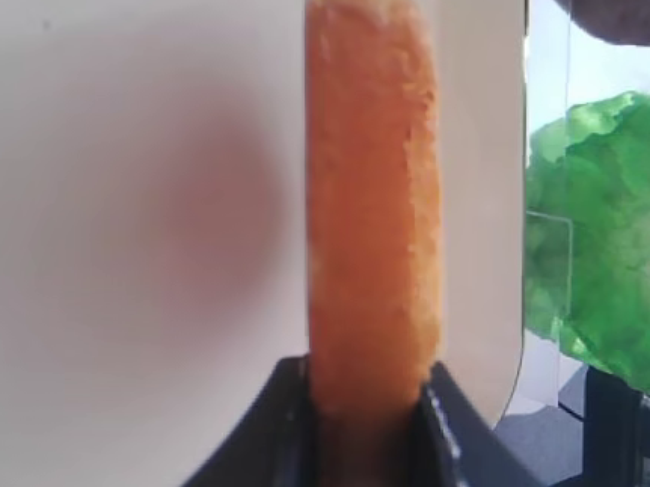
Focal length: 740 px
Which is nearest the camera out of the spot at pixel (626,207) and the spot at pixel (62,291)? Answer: The spot at pixel (62,291).
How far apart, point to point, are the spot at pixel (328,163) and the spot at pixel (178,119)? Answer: About 7.1 cm.
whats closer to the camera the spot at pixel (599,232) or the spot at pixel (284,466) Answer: The spot at pixel (284,466).
